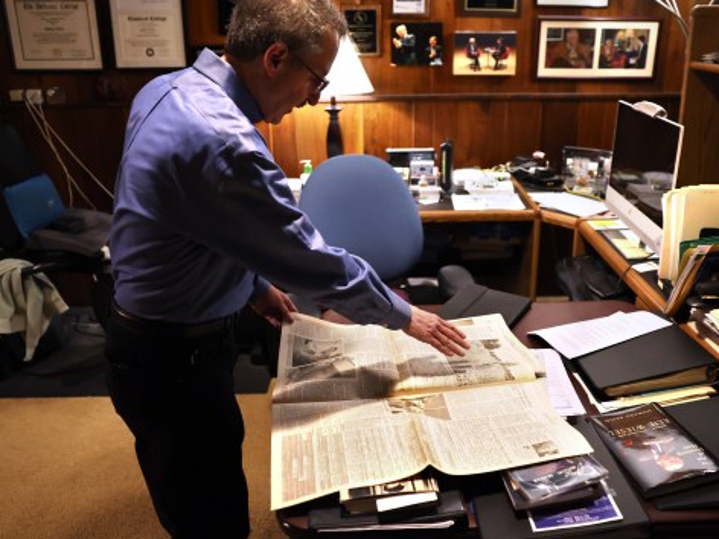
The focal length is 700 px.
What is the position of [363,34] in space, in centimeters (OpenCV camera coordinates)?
(2, -111, 330)

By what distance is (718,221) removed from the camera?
5.99 ft

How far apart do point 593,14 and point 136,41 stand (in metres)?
2.16

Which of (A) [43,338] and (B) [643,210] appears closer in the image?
(B) [643,210]

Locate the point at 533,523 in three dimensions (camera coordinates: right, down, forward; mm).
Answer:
(268, 389, 1074)

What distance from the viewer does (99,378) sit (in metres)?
3.13

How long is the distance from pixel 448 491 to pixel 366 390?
0.31 m

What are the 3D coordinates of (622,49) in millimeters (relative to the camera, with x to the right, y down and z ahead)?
(1266, -1060, 3300)

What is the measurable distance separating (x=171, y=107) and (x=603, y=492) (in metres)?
1.03

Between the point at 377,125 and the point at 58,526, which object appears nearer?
the point at 58,526

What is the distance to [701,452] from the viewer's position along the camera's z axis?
1.19 meters

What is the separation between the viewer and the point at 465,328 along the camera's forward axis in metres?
1.67

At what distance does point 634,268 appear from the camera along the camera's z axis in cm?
213

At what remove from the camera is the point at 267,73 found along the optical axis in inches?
56.4

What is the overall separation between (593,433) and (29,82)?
3156 millimetres

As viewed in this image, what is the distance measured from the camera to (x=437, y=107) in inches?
135

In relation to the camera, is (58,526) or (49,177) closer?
(58,526)

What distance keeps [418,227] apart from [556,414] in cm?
130

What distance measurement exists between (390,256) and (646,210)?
87cm

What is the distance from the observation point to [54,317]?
3.19 m

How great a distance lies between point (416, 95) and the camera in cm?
340

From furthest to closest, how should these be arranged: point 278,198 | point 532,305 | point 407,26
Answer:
point 407,26
point 532,305
point 278,198

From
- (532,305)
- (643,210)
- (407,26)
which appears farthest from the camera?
(407,26)
